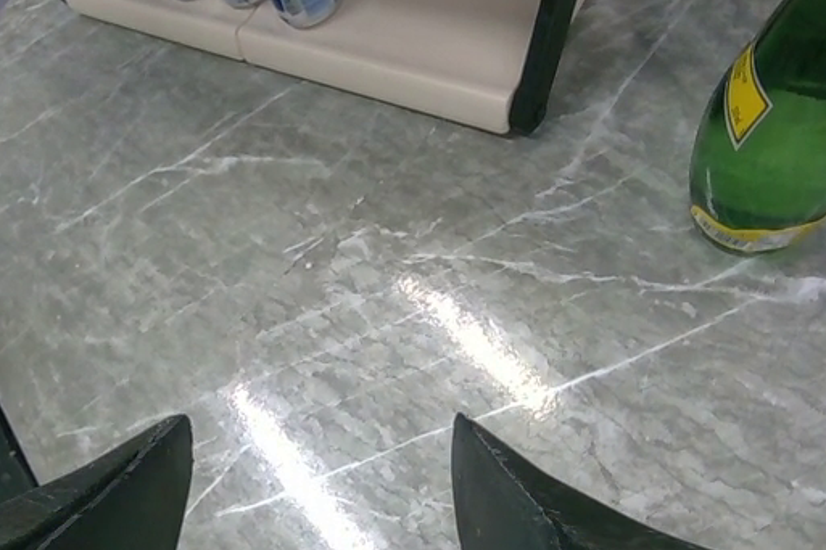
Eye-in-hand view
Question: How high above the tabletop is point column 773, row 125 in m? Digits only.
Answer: 0.108

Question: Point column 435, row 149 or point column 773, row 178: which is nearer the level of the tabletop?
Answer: point column 435, row 149

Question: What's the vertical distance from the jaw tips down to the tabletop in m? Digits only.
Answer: 0.223

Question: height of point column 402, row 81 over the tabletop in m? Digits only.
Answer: 0.023

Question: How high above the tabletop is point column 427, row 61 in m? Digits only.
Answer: 0.026

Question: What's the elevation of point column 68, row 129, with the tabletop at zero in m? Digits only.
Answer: 0.000

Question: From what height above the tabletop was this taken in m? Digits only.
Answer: 0.359

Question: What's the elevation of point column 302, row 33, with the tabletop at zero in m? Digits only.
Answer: 0.026

